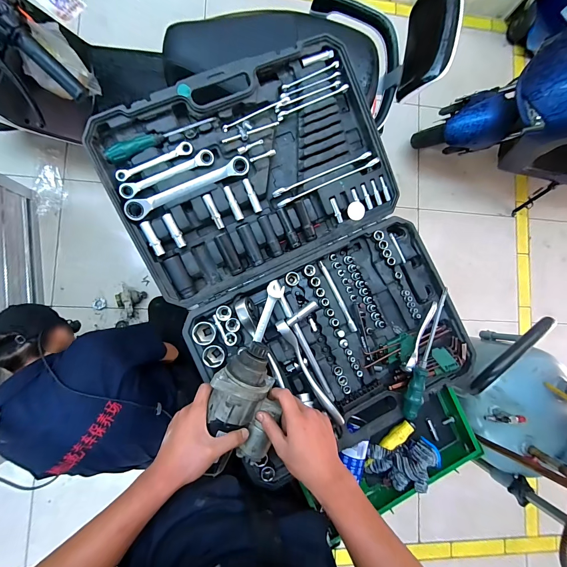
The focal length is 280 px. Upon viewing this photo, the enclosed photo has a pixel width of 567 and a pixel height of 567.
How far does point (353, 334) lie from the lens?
21.25 inches

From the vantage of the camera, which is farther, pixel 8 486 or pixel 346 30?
pixel 8 486

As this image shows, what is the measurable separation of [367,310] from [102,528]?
511mm

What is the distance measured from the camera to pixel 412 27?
0.68m

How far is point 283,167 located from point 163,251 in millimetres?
277

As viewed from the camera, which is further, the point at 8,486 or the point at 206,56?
the point at 8,486

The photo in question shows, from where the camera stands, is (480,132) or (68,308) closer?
(480,132)

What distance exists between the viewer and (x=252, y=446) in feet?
1.46

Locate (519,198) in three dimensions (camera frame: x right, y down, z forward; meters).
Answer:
(1.320, -0.477, 1.566)

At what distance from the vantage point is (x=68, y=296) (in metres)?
1.30

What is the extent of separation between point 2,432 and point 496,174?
2.26 metres

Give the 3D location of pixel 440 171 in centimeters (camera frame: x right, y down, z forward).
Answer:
(85.8, -61.3, 153.6)

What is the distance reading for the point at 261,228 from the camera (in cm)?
52.9

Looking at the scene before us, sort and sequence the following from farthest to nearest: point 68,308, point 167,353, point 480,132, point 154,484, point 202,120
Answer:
point 68,308, point 480,132, point 167,353, point 202,120, point 154,484

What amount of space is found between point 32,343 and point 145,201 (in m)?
0.60

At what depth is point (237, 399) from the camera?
1.349 feet

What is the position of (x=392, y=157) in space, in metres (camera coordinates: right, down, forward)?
(0.606, -0.699, 1.558)

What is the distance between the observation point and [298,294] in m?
0.56

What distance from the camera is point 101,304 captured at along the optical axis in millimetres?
1308

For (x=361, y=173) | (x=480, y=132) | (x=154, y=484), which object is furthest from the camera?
(x=480, y=132)

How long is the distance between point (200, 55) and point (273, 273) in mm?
706

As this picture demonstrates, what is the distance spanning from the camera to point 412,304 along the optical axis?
0.55 m

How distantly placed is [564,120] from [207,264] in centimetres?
126.4
